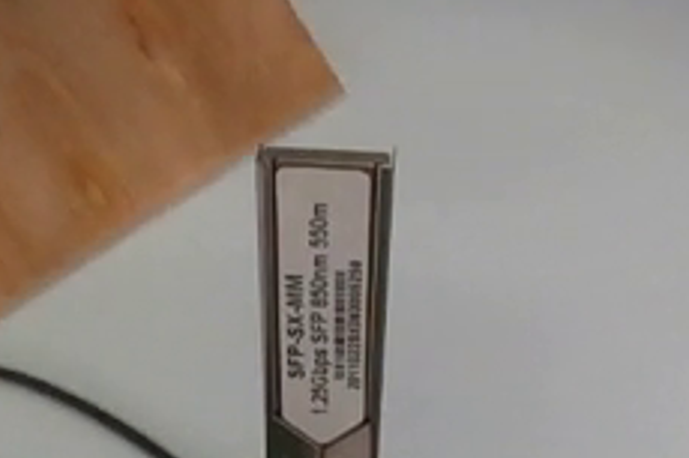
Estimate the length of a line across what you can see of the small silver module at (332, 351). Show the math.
Real span ~ 1.2 cm
Endpoints: (265, 351), (381, 351)
Span in the image = 381 - 265 = 116 px
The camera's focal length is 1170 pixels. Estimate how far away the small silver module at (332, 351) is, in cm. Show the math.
Distance from the camera = focal length * real span / span in the image = 1170 * 1.2 / 116 = 12.1 cm
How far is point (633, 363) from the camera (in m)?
0.450
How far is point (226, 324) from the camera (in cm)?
47.3
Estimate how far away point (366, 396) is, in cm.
12.4
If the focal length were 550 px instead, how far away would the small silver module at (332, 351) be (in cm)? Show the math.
Distance from the camera = focal length * real span / span in the image = 550 * 1.2 / 116 = 5.7 cm
